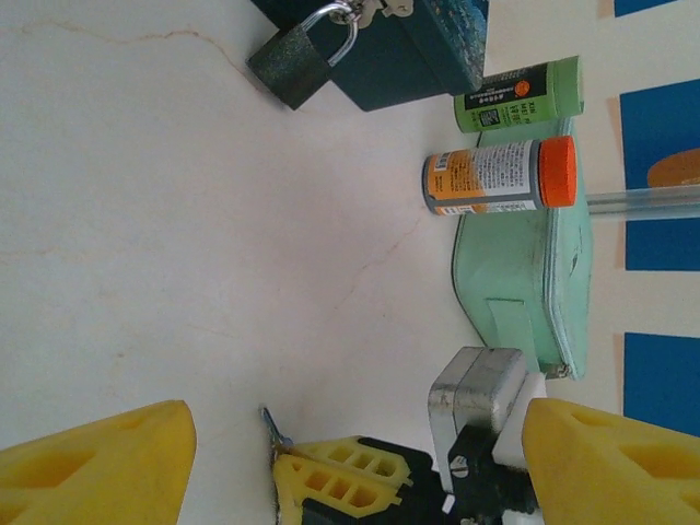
Estimate the distance between the camera and the spot at (374, 443).
8.0 in
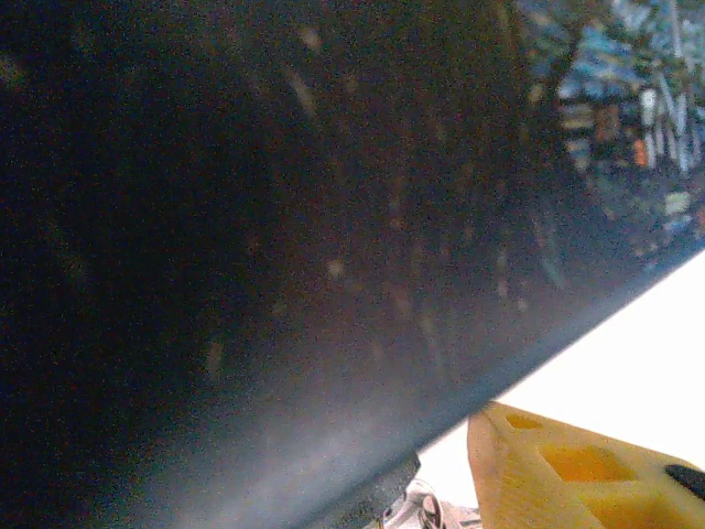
Estimate the distance between the camera and the spot at (614, 393).
8.1 in
